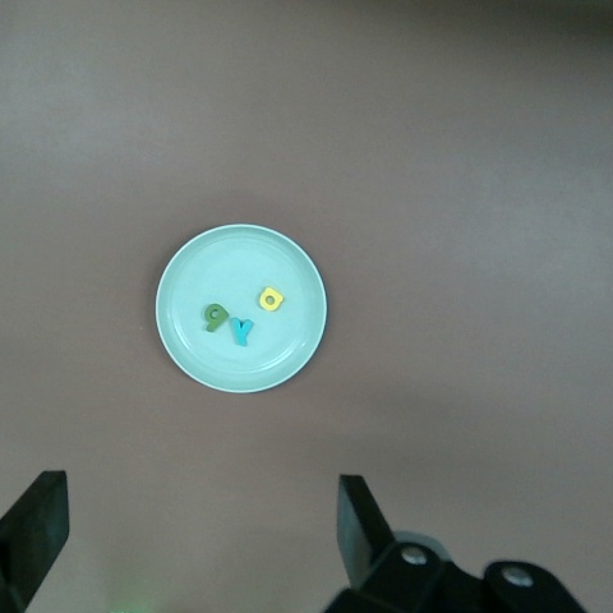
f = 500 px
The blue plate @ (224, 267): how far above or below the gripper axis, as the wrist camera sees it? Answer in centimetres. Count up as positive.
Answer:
+5.9
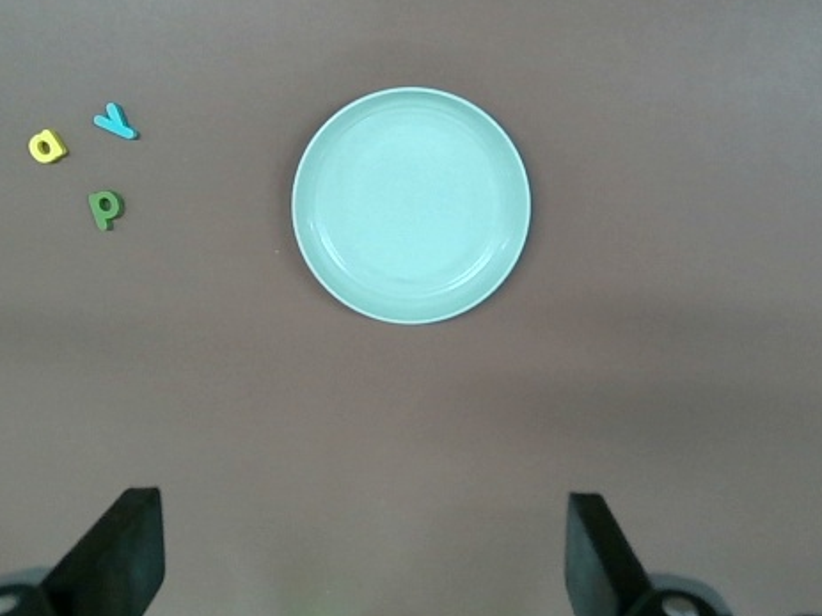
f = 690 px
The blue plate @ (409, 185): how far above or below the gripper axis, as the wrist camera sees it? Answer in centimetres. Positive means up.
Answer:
+7.2
